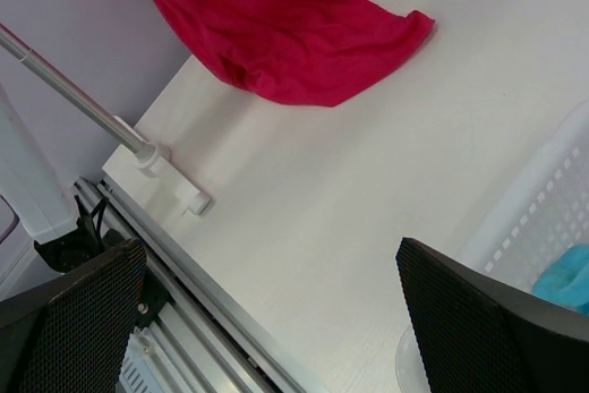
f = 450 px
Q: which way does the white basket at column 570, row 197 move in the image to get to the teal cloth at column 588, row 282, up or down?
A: Down.
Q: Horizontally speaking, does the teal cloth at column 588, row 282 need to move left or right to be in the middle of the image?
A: Left.
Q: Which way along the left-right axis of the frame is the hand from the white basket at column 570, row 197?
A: Left.
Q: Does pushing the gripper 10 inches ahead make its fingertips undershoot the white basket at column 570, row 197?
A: No.
